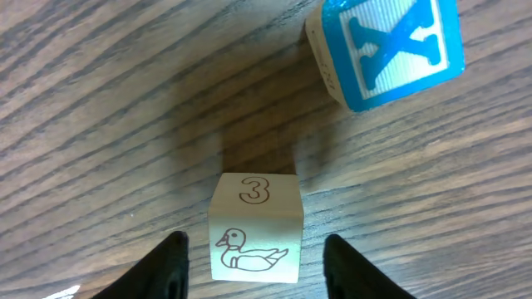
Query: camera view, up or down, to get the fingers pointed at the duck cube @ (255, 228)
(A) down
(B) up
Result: (B)
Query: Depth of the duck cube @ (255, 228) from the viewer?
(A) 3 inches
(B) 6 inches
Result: (A)
